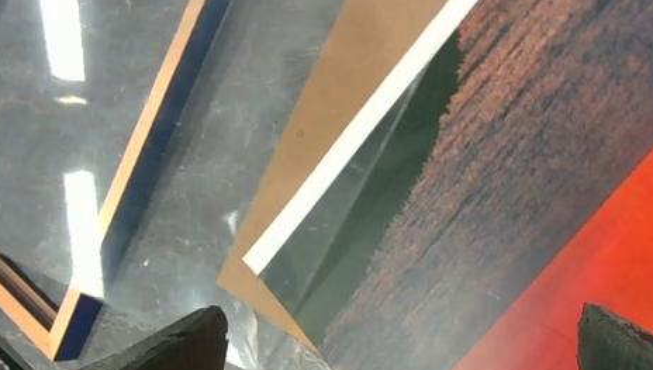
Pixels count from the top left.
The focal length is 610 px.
please estimate depth for the spot at pixel x=504, y=175
Report lengths in mm. Answer: 315 mm
Estimate depth: the spot at pixel x=35, y=47. Report lengths in mm. Answer: 608 mm
The spot at pixel x=58, y=348 — depth? Report lengths in mm. Answer: 455 mm
How far is the spot at pixel x=255, y=252 from where the picture was taken? Report lengths in mm. Answer: 395 mm
distance from camera to the spot at pixel x=128, y=211? Report lengths in mm. Answer: 456 mm
Tell me the distance from the camera to the spot at pixel x=163, y=338. Report lengths in mm. Answer: 119 mm
The spot at pixel x=265, y=307 — depth? Report lengths in mm. Answer: 382 mm
